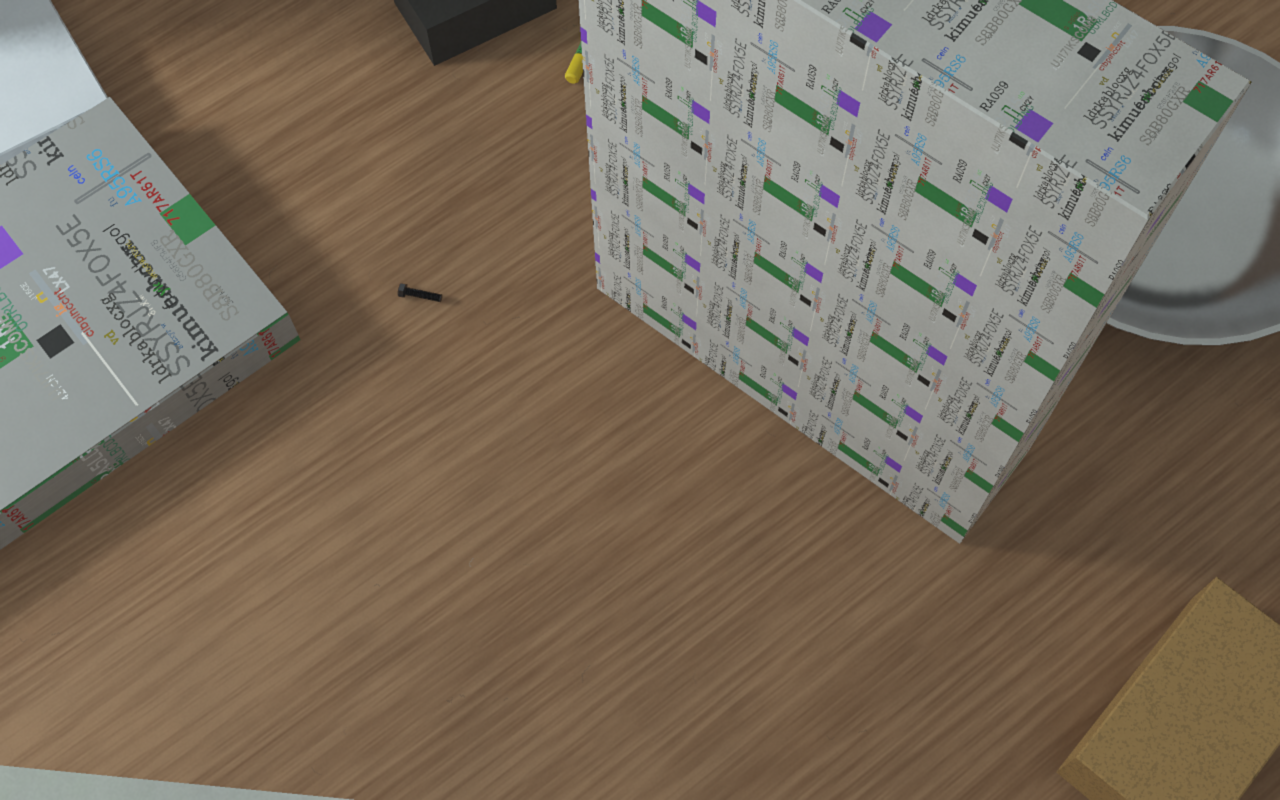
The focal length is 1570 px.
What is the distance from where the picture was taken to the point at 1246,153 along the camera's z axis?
2.449 feet

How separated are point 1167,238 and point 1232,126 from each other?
67 mm

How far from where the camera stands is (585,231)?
743mm

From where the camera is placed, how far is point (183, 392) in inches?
27.01

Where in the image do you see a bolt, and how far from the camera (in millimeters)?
(418, 293), 725 millimeters

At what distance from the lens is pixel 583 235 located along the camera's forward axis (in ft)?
2.434

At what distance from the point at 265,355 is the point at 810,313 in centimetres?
25.9

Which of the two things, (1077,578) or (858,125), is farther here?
(1077,578)

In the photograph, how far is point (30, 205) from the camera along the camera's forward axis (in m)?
0.719

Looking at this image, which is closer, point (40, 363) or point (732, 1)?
point (732, 1)

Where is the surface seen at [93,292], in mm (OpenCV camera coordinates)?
(-244, -48, 701)

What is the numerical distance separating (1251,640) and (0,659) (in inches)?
20.33

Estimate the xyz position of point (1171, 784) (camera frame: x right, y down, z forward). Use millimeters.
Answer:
(205, 149, 606)

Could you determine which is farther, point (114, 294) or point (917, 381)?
point (114, 294)

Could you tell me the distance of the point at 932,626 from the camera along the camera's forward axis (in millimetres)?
666

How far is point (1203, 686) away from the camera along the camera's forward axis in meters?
0.621

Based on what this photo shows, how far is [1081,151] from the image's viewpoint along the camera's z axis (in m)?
0.432

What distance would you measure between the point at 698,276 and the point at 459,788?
0.231m
